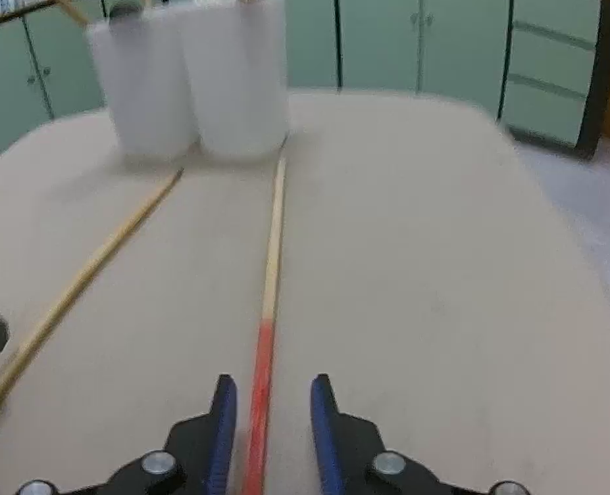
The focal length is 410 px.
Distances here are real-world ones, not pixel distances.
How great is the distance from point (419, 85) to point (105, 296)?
1.743 meters

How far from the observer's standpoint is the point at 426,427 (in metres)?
0.131

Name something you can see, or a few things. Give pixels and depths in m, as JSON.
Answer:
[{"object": "red-ended chopstick", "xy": [266, 345], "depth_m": 0.159}]

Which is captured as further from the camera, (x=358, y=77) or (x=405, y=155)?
(x=358, y=77)

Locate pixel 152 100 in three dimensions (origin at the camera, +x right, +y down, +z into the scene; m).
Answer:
(-0.115, -0.117, 0.284)

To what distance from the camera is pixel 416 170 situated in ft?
0.917

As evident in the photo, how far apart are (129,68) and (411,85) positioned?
1631mm

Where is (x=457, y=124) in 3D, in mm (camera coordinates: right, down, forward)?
(147, -120, 358)

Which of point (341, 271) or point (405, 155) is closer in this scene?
point (341, 271)

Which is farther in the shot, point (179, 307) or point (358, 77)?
point (358, 77)

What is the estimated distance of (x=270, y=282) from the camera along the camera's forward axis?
0.189 m

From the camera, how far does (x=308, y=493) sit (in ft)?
0.373

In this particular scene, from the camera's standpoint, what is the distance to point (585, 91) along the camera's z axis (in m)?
1.291

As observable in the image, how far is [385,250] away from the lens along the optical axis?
210 millimetres

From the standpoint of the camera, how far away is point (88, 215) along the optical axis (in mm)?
256

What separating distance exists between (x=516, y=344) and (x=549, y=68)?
1677 mm

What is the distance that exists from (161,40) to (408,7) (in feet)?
5.125

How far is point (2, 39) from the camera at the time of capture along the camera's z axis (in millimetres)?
1043
